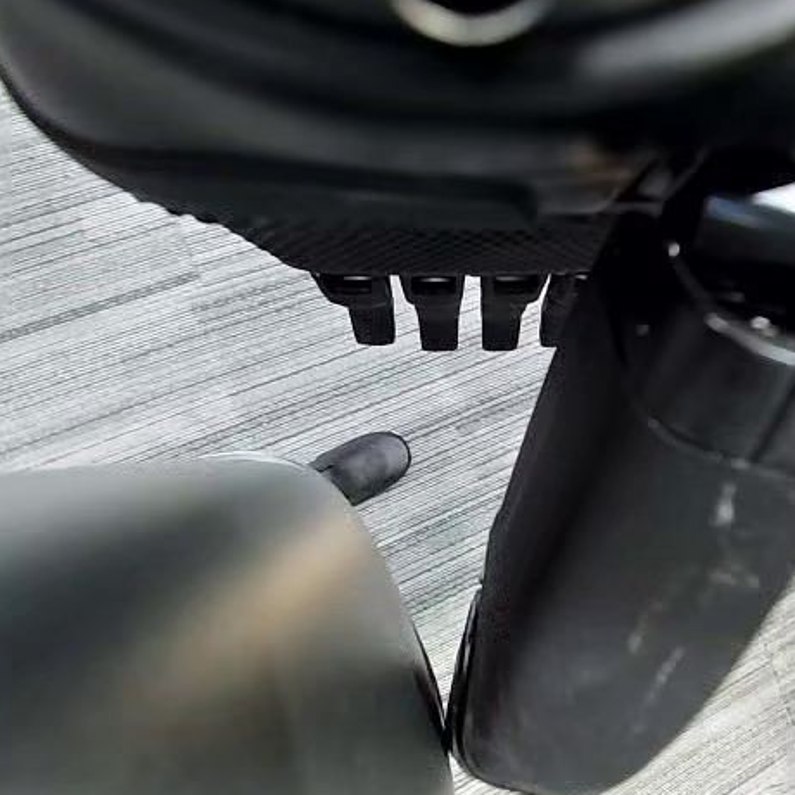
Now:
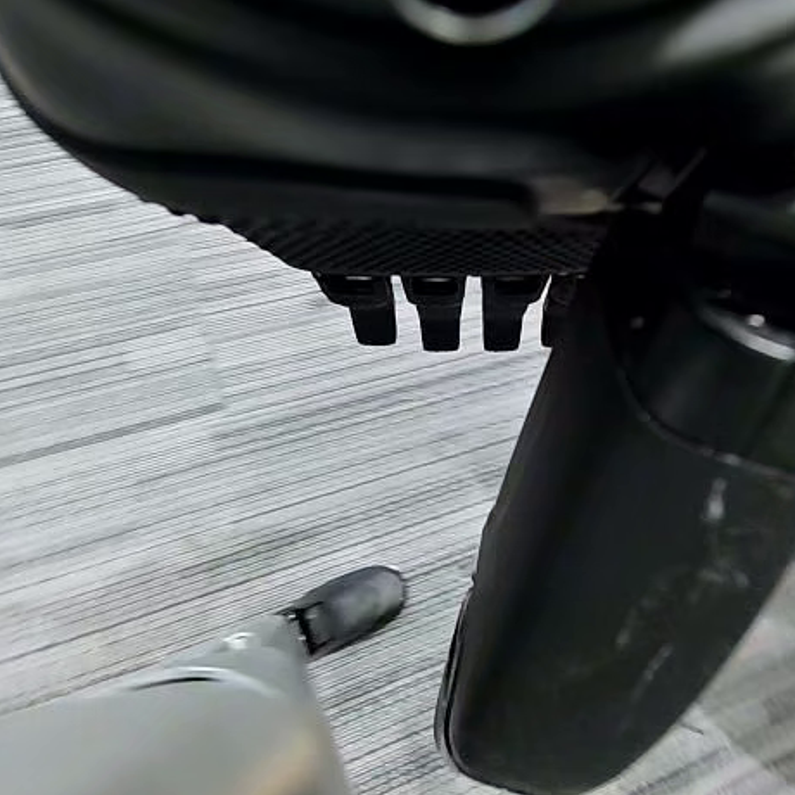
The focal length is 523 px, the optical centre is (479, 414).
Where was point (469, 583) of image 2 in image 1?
[468, 442]
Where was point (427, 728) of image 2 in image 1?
[438, 565]
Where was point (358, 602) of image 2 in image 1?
[367, 464]
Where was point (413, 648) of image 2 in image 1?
[420, 501]
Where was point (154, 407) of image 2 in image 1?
[131, 282]
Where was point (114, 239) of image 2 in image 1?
hidden
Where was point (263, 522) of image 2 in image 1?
[264, 395]
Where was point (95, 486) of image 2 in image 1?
[87, 367]
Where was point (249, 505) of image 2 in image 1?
[248, 379]
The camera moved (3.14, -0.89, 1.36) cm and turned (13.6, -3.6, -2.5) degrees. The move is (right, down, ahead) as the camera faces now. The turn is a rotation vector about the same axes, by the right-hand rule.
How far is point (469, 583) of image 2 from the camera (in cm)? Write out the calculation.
Same point in image 1: (468, 442)
Lens distortion: small
Corrected for the turn = (468, 442) rotated by (-13.6, 3.6, 2.5) degrees = (497, 571)
Shift in x = 497 - 469 = 28 px
Pixels from centre = 497 - 479 = 18 px
Depth = (focal length * move right - pixels from centre * move ahead) / shift = (523 * 3.14 - 18 * 1.36) / 28 = (1642.22 - 24.48) / 28 = 1617.74 / 28 = 57.8 cm
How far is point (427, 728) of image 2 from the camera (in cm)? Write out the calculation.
Same point in image 1: (438, 565)
Lens distortion: small
Corrected for the turn = (438, 565) rotated by (-13.6, 3.6, 2.5) degrees = (458, 710)
Shift in x = 458 - 427 = 31 px
Pixels from centre = 458 - 479 = -21 px
Depth = (focal length * move right - pixels from centre * move ahead) / shift = (523 * 3.14 - (-21) * 1.36) / 31 = (1642.22 - (-28.56)) / 31 = 1670.78 / 31 = 53.9 cm
